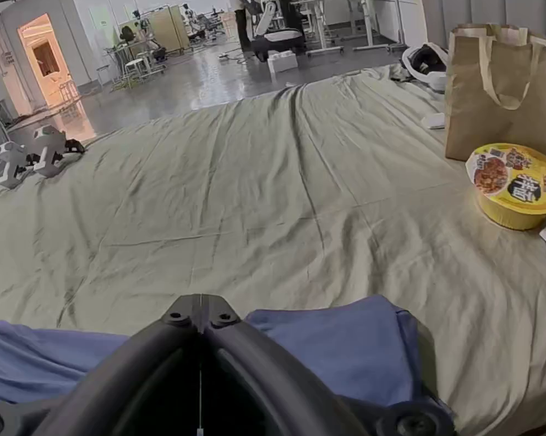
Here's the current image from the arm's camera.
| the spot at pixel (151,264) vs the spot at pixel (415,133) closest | The spot at pixel (151,264). |
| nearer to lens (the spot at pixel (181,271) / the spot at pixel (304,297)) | The spot at pixel (304,297). |
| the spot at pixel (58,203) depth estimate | 72 cm. |
